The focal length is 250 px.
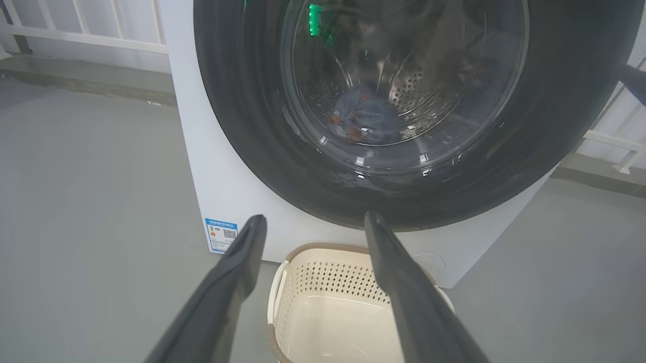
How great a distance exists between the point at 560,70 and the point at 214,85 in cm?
39.6

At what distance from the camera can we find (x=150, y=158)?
76.7cm

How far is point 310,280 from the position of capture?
0.503 m

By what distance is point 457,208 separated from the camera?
0.358m

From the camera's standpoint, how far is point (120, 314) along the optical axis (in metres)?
0.430

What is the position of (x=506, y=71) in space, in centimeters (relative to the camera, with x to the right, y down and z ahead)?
(22.1, -13.2, 28.5)

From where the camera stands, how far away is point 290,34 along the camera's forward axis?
0.296 m

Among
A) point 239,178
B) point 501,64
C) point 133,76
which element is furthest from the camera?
point 133,76

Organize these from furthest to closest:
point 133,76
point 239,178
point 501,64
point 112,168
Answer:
point 133,76 > point 112,168 > point 239,178 > point 501,64

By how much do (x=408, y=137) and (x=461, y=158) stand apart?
9.4 centimetres

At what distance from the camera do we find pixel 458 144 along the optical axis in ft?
1.169

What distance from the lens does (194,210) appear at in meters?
0.636

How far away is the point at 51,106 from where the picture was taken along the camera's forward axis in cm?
90.2

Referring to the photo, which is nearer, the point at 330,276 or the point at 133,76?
the point at 330,276

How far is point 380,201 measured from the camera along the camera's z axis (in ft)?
1.230

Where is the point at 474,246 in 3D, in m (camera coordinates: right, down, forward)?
(0.295, 0.128, 0.475)

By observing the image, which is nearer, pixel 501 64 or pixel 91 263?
pixel 501 64

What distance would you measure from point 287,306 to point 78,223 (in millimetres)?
541

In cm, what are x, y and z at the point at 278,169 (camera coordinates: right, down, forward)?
(-6.5, -1.7, 35.9)

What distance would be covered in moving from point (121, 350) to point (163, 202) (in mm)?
356

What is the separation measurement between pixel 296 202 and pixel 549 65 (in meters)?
0.360

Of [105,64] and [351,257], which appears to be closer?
[351,257]

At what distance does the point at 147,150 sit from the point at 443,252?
0.905m
